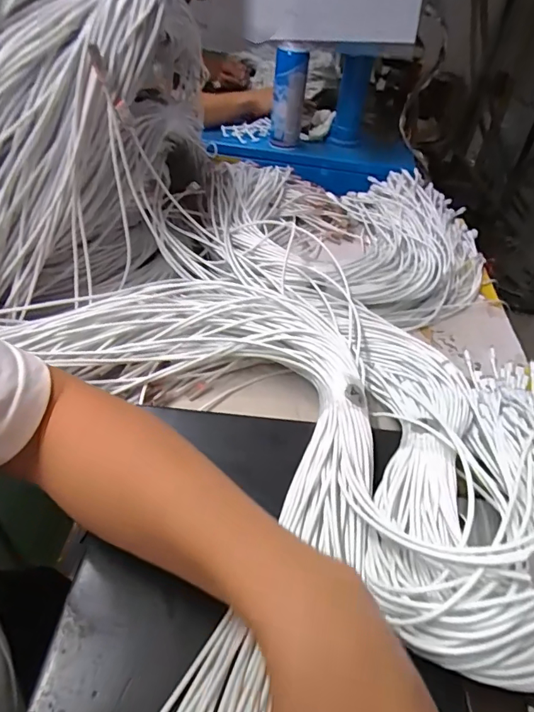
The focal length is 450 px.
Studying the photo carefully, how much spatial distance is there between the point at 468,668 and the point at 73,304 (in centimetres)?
44.2

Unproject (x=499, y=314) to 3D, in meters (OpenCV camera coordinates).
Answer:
(0.322, -0.058, 0.623)

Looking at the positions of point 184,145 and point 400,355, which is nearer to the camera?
point 400,355

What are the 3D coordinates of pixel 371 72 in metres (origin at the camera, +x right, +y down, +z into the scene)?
(0.250, -0.679, 1.078)

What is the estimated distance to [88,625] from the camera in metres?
0.282

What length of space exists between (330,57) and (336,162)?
0.424 meters

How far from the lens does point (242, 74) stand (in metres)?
1.120

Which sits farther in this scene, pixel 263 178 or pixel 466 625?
pixel 263 178

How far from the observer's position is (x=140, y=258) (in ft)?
1.883

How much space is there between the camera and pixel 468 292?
0.660 m

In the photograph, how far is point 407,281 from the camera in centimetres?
57.7

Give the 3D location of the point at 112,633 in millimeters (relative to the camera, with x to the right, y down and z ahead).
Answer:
(-97, 174, 281)

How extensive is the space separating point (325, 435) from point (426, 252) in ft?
1.252

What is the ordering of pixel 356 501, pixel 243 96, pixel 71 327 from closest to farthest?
pixel 356 501 < pixel 71 327 < pixel 243 96

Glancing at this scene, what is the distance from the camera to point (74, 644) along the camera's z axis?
10.84 inches

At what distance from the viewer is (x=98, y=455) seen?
27.5 centimetres

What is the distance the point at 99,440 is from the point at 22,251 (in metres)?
0.251

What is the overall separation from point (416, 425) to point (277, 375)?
6.96 inches

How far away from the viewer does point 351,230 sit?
754mm

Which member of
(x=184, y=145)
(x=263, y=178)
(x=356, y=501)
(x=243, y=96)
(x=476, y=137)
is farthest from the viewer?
(x=476, y=137)

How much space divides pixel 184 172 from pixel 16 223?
29.2 cm

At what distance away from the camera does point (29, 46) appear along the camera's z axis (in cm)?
37.1

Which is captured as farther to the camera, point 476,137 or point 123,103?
point 476,137
